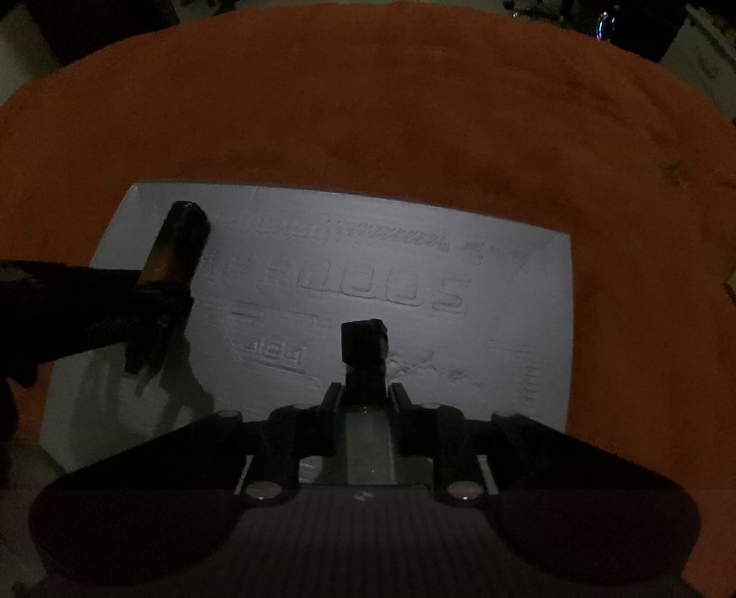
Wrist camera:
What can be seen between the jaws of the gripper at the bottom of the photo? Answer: A small black, block-shaped object
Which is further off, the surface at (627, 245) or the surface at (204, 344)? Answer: surface at (627, 245)
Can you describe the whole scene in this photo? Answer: In a dimly lit room, a shallow pale grey or white tray-like box with raised markings lies on an orange cloth. A dark gripper reaches in from the bottom with a small black blocky piece between its jaws. On the left, a dark arm-like shape extends in beside a black and copper-coloured cylinder over the tray.
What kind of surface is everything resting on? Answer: It is a surface covered with a soft-looking orange cloth.
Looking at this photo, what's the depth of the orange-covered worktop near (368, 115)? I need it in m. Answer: 0.277
